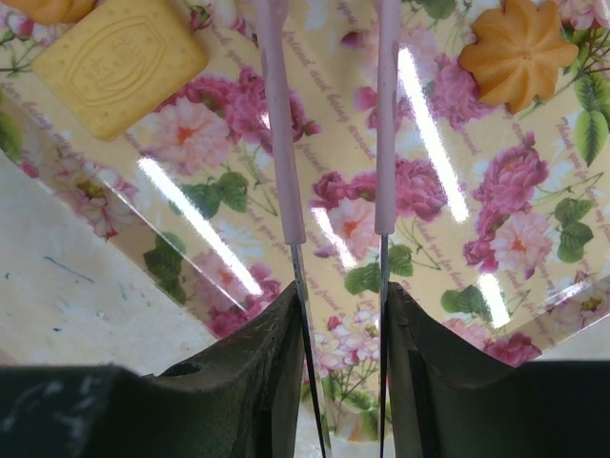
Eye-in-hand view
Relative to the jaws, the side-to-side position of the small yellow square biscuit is 8.1 centimeters left.
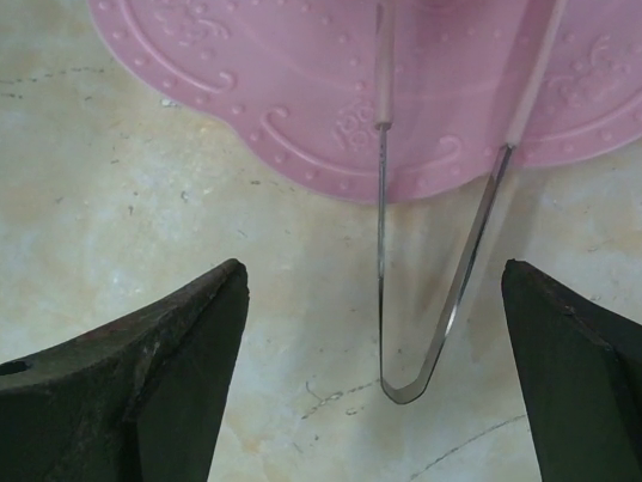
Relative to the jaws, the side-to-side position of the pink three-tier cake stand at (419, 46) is 1.4 centimeters right.
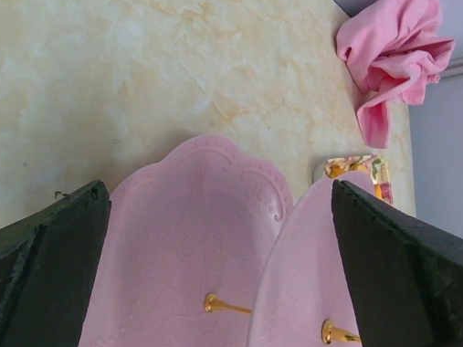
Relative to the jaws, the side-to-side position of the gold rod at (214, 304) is 0.4 centimeters left.
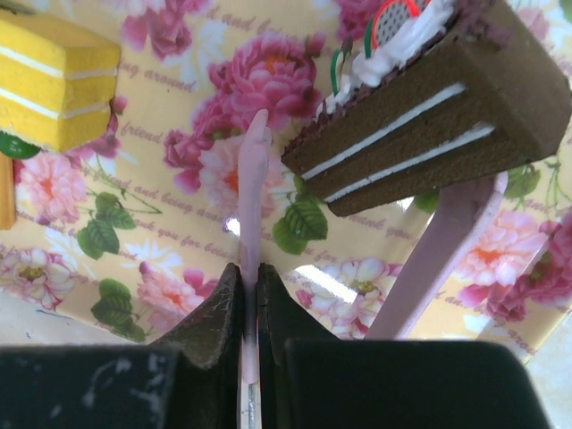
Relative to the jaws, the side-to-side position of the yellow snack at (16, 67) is 6.6 centimeters left.
